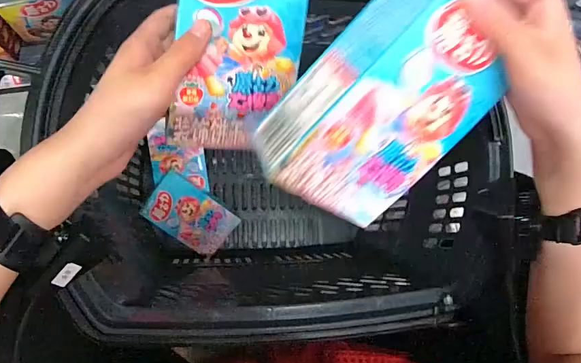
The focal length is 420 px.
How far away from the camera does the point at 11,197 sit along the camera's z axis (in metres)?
0.207

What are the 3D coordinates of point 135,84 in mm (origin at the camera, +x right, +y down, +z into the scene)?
(-89, -56, 227)

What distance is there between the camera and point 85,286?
1.181ft

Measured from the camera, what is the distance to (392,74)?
17.7 centimetres

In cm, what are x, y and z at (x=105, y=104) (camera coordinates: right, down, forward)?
(-10.5, -4.4, 22.1)

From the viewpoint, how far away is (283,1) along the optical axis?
0.260m

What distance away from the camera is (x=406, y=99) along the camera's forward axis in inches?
7.53

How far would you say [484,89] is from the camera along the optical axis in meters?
0.204

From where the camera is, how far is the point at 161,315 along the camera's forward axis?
13.93 inches

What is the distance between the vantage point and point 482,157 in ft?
1.490

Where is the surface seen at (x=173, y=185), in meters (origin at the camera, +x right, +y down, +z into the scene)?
(-0.174, 0.007, 0.610)

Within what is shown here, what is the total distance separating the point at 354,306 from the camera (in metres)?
0.395
